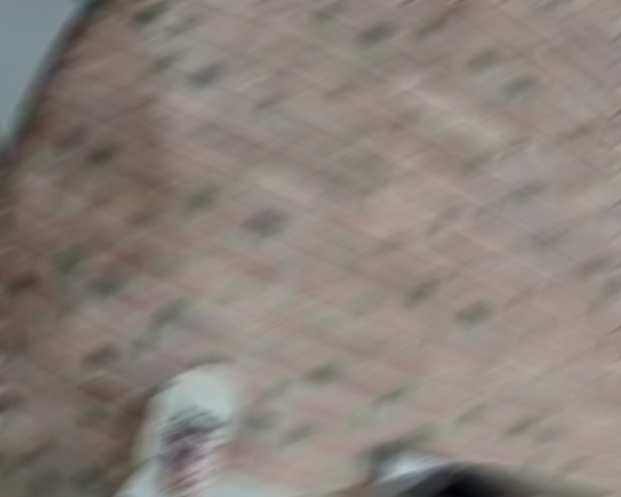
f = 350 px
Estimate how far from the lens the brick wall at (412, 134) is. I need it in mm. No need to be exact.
Roughly 525 millimetres from the viewpoint.

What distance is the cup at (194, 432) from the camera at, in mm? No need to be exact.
Estimated at 425 millimetres.

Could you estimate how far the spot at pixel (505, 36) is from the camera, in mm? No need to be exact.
Depth: 516 millimetres.

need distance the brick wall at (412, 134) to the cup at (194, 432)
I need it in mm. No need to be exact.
Estimated: 506 millimetres.

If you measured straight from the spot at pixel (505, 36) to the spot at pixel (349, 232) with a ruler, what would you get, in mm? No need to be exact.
The distance is about 439 millimetres.

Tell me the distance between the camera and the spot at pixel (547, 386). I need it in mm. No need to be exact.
Looks like 497 millimetres.

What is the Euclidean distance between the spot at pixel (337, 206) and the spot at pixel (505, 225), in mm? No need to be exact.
Estimated: 269 millimetres.

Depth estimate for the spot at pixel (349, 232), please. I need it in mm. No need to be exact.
It's about 530 millimetres away.

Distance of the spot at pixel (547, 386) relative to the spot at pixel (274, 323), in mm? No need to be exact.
Approximately 485 millimetres.

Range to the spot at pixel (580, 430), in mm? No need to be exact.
It's roughly 488 millimetres from the lens.

